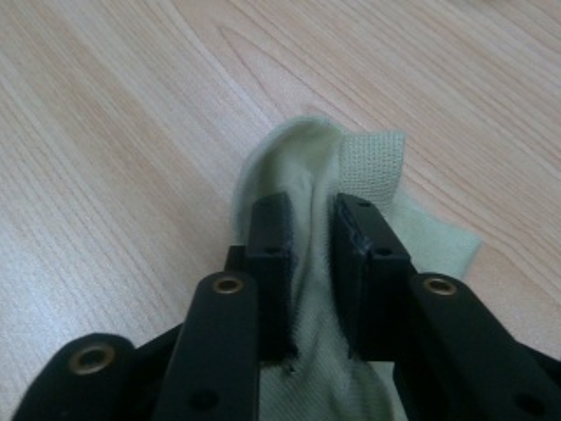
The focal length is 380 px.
Estimate the camera's range to the wooden bench at (78, 132). (in millimetres)
=> Roughly 124 mm
What is the depth value of the spot at (484, 318) (millimetres)?
=> Roughly 62 mm
Out of the spot at (437, 307) and the spot at (144, 153), which one is the farther away?
=> The spot at (144, 153)
Which object lies further away from the lens, the spot at (276, 311) or the spot at (76, 97)?
=> The spot at (76, 97)
Tell me the distance between the wooden bench at (78, 132) and the spot at (170, 25). (in millimetres)
=> Roughly 58 mm
Give me the depth of the spot at (253, 253). (in millimetres)
=> Roughly 76 mm
